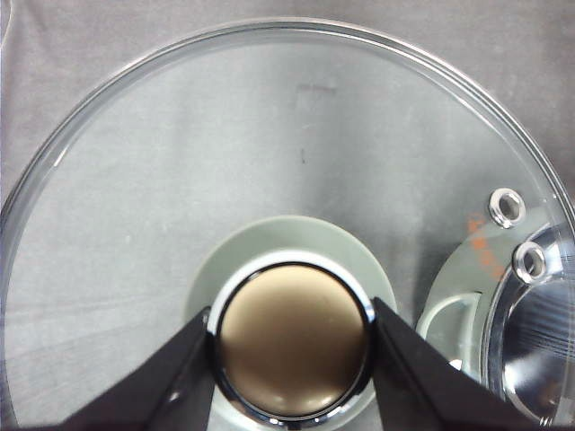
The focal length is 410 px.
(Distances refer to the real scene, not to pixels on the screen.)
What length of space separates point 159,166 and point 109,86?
27.1cm

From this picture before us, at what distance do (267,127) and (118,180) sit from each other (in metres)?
0.163

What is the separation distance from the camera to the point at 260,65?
44.8 centimetres

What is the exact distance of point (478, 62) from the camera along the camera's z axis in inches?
17.39

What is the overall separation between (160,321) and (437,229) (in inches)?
11.42

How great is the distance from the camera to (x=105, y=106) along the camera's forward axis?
16.6 cm

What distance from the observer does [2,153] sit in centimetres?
42.4

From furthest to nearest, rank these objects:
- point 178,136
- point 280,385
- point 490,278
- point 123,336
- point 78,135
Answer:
point 178,136
point 123,336
point 490,278
point 78,135
point 280,385

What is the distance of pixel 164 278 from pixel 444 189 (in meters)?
0.297

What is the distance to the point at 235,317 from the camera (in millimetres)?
106

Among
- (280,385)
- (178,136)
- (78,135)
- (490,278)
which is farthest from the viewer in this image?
(178,136)

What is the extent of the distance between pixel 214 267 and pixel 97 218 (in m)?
0.338

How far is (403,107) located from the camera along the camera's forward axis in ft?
1.452

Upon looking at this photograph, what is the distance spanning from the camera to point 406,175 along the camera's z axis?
42.4cm

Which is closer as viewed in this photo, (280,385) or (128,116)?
(280,385)

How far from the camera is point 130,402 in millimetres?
77

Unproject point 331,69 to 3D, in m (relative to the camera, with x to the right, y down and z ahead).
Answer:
(0.036, -0.160, 0.449)

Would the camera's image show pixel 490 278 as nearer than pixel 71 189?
Yes

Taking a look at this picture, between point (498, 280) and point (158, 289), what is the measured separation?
0.993ft

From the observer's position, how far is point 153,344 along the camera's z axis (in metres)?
0.398

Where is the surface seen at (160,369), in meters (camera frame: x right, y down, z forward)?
(-0.030, 0.033, 0.087)

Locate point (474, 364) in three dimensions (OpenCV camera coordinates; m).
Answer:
(0.112, 0.096, 0.263)
